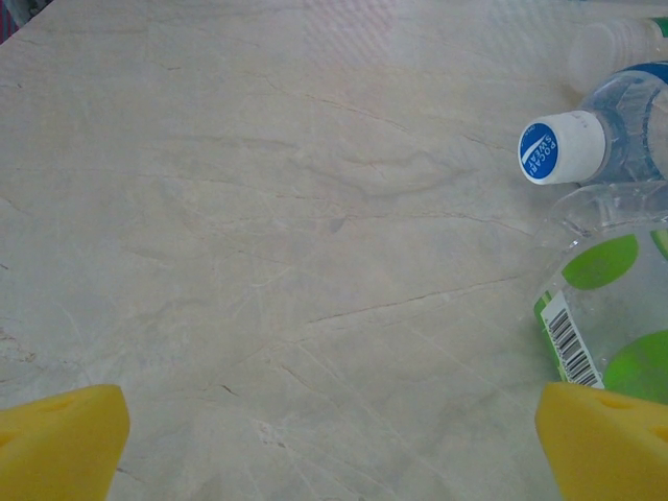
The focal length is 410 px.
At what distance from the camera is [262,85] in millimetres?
267

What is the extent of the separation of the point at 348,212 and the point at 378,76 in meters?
0.127

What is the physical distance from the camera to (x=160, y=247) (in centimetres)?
18.5

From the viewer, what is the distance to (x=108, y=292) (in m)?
0.171

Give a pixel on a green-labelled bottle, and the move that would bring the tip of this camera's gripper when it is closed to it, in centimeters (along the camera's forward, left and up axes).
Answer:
[611, 314], offset (2.7, -8.2, 1.7)

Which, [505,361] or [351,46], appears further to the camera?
[351,46]

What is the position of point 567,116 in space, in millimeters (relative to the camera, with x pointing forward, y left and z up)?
(174, -103, 58)

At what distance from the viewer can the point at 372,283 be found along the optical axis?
17.6cm

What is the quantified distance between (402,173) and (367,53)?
12.7cm

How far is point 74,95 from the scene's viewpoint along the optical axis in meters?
0.256

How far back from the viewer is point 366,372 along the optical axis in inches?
6.01

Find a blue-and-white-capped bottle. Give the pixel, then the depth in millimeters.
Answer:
[564,146], 170 millimeters

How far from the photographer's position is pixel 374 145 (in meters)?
0.232

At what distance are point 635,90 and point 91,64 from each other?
0.318 meters

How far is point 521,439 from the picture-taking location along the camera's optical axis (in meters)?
0.139

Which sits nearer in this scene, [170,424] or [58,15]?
[170,424]

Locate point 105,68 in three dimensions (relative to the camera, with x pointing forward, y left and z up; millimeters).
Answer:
(276, 151, 125)

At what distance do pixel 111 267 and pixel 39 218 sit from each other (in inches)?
2.04

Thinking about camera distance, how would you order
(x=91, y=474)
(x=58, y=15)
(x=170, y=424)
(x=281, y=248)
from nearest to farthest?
(x=91, y=474)
(x=170, y=424)
(x=281, y=248)
(x=58, y=15)
